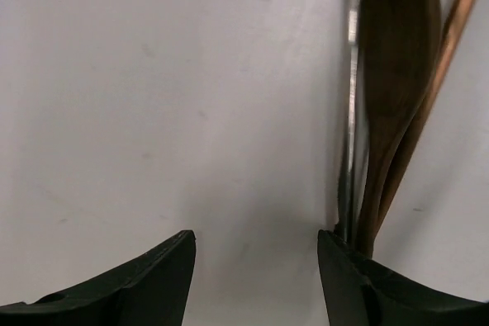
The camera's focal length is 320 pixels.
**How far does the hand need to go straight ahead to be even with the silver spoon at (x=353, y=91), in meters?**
~0.031 meters

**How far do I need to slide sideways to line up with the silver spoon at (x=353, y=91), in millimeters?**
40 millimeters to the right

